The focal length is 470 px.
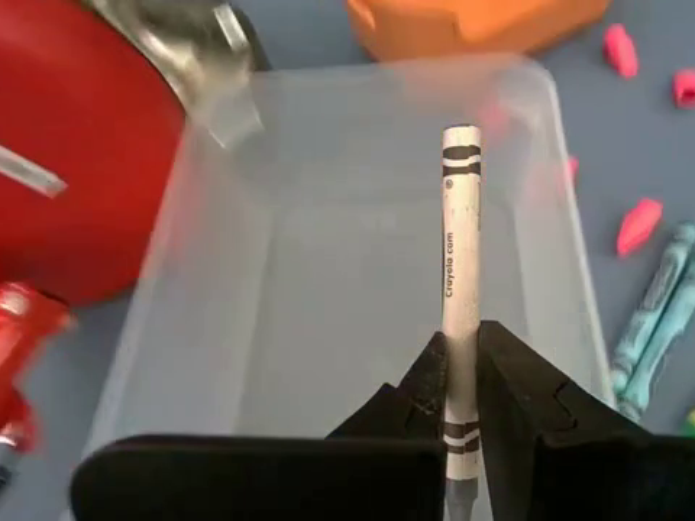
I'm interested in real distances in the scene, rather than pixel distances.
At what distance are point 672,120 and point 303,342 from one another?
7.98 inches

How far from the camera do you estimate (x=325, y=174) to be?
0.22m

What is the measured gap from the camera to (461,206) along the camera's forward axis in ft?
0.33

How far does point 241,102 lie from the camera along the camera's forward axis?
0.607 ft

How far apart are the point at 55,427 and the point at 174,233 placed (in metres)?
0.11

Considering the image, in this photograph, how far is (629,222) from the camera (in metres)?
0.18

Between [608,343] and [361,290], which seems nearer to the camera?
[608,343]

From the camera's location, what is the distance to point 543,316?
0.524ft

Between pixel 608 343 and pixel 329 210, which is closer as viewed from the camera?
pixel 608 343

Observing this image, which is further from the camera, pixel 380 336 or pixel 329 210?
pixel 329 210

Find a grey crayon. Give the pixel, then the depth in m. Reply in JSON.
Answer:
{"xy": [459, 246], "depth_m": 0.100}

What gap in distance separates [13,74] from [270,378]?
0.12 metres

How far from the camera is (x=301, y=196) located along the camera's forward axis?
22.6cm

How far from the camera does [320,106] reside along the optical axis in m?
0.18

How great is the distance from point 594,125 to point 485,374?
0.19 metres

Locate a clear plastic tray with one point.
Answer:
[367, 246]

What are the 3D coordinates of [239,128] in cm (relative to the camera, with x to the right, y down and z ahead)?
(-4.2, -5.2, 19.1)

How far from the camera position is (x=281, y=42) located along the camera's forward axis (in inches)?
11.69

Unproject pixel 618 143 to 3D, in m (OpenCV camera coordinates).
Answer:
(0.129, -0.056, 0.211)
